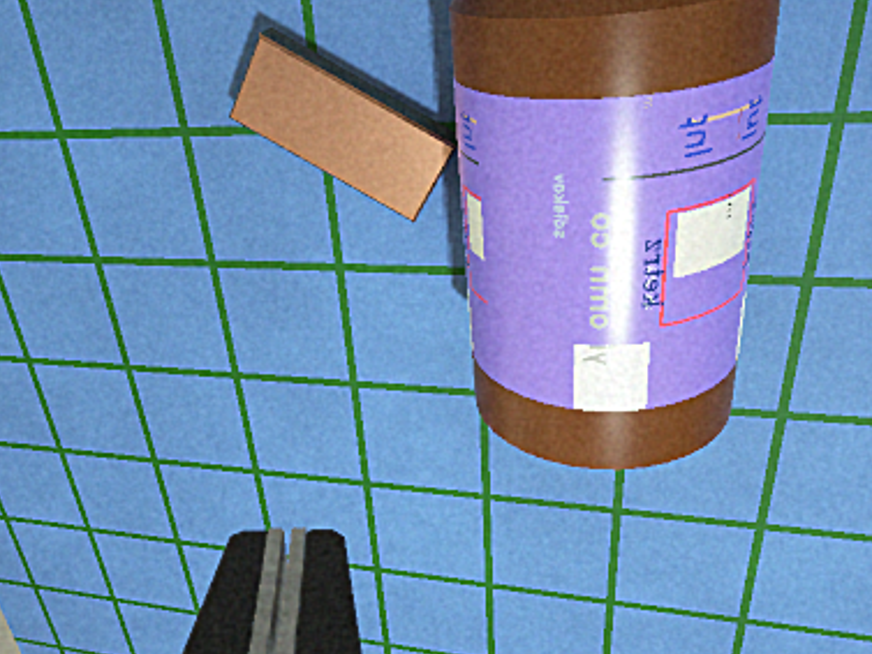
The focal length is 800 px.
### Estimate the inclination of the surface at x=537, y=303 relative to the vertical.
67 deg.

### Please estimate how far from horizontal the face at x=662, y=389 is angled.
26 deg.

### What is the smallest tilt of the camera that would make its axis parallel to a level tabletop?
58 deg.

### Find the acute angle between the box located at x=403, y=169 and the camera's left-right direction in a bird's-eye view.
28 deg.

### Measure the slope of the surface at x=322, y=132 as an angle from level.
0 deg.

